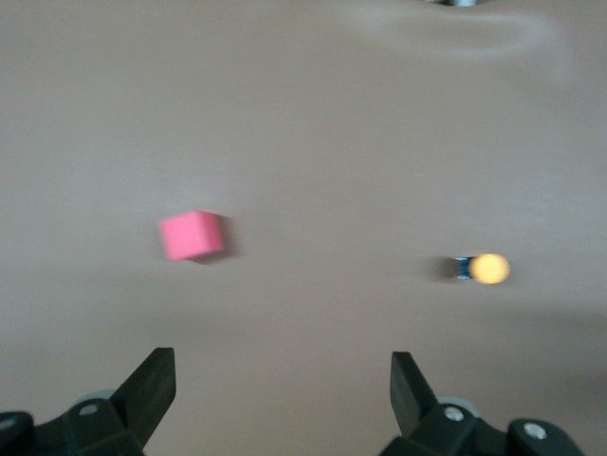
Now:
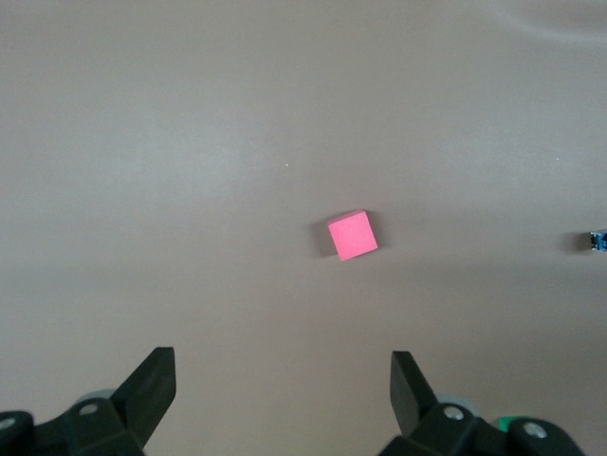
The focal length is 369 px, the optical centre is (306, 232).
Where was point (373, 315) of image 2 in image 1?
[215, 331]
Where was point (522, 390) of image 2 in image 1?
[377, 441]
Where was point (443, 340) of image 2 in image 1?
[289, 369]
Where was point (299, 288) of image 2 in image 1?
[141, 292]
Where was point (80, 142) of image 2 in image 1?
out of view
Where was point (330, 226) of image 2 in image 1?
[162, 223]
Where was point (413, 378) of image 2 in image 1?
on the gripper
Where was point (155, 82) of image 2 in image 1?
[32, 74]
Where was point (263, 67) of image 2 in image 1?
[132, 68]
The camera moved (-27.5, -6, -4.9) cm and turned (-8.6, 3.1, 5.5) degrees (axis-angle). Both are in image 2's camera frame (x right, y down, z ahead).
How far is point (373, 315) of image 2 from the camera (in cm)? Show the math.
Match in image 1: (215, 331)
Lens distortion: small
With the camera's turn undone = (215, 331) rotated by (8.6, -3.1, -5.5) degrees = (204, 284)
Shift in x = 204 - 373 = -169 px
Pixels from centre = 204 - 306 = -102 px
Depth = (focal length · move right - pixels from centre · move ahead) / shift = (369 · (-27.5) - (-102) · (-4.9)) / (-169) = (-10147.5 - 499.8) / (-169) = -10647.3 / (-169) = 63.0 cm
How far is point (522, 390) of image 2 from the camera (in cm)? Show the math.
Match in image 1: (377, 441)
Lens distortion: small
With the camera's turn undone = (377, 441) rotated by (8.6, -3.1, -5.5) degrees = (368, 366)
Shift in x = 368 - 522 = -154 px
Pixels from centre = 368 - 306 = 62 px
Depth = (focal length · move right - pixels from centre · move ahead) / shift = (369 · (-27.5) - 62 · (-4.9)) / (-154) = (-10147.5 - (-303.8)) / (-154) = -9843.7 / (-154) = 63.9 cm
